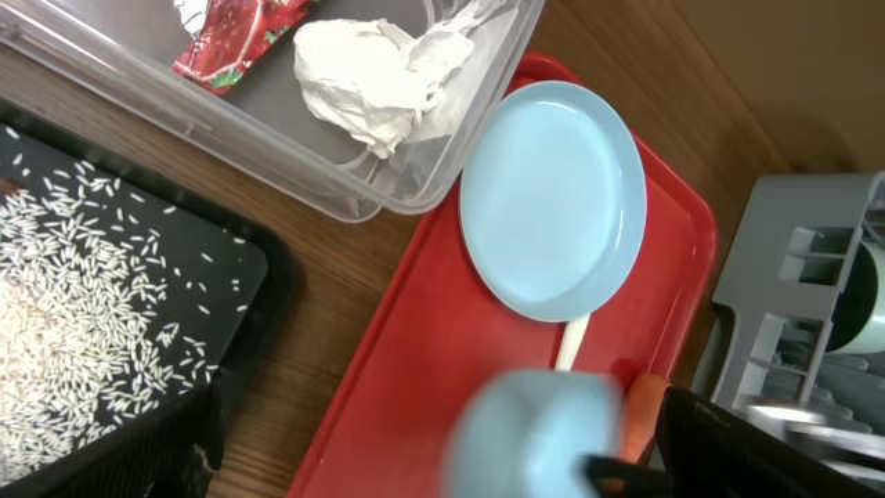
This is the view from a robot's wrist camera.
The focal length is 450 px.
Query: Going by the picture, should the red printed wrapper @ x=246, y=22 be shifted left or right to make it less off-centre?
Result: right
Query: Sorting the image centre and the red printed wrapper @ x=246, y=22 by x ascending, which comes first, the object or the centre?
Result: the object
